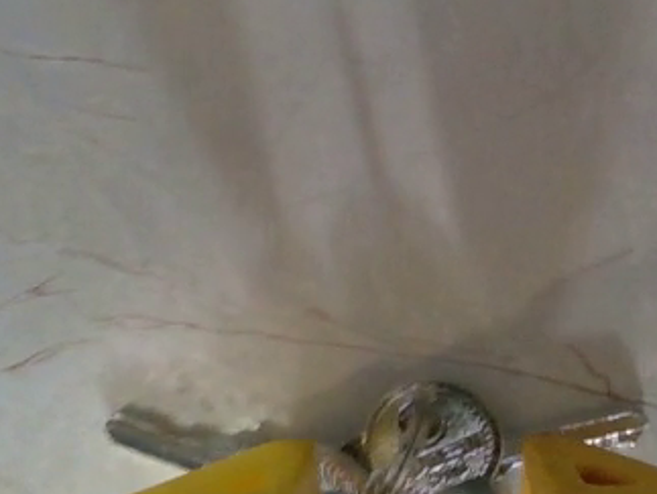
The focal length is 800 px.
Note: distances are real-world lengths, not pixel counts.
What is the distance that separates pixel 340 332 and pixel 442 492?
0.93 inches

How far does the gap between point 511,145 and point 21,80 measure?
0.065 meters

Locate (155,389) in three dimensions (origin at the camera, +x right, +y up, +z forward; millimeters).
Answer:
(-23, -19, 112)

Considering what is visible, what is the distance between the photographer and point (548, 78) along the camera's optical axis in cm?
8.8

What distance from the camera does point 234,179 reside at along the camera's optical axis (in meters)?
0.102

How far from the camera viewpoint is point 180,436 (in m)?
0.112

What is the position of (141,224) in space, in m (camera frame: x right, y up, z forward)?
(-0.024, 0.003, 0.107)

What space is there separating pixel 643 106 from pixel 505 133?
1.6 cm

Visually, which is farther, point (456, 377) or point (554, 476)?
point (456, 377)

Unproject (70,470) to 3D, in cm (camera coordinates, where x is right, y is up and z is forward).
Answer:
(-3.6, -3.1, 11.8)

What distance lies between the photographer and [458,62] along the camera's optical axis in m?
0.091

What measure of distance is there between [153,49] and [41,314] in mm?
40

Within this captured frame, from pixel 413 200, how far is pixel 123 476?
5.7 centimetres

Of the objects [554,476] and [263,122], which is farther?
[263,122]

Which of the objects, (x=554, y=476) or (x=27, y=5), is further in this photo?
(x=27, y=5)

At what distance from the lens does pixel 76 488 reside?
119mm

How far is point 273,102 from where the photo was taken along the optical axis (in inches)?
3.87

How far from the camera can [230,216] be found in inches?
4.06

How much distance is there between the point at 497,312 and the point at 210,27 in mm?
49

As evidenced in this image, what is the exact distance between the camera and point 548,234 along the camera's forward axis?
3.63 inches

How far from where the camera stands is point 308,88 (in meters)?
0.097
